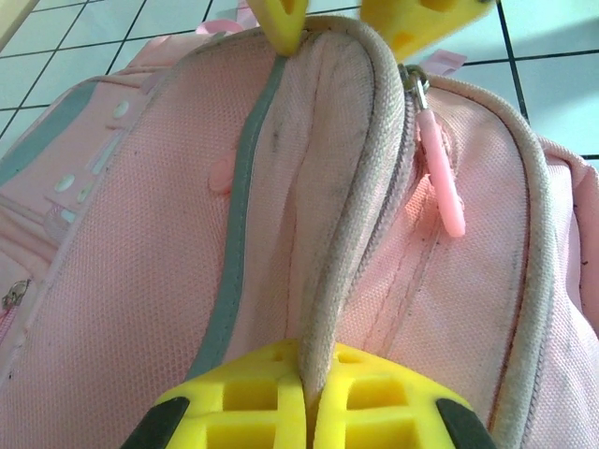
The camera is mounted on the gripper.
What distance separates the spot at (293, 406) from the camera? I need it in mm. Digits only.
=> 62
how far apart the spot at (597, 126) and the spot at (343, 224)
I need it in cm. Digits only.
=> 26.7
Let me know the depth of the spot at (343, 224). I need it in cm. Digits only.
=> 7.4
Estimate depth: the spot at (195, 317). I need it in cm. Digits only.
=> 11.7
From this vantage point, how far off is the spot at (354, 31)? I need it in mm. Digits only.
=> 91
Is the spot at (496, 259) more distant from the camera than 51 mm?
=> Yes.
